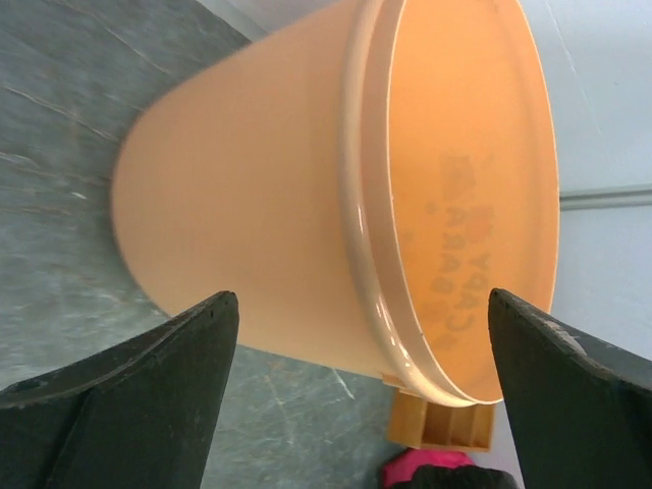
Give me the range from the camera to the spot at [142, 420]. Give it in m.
roughly 0.089 meters

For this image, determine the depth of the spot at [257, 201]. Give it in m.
roughly 0.194 meters

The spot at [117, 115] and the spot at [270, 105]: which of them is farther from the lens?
the spot at [117, 115]

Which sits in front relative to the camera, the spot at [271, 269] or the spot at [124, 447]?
the spot at [124, 447]

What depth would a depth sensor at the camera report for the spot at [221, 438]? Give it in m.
roughly 0.384 meters

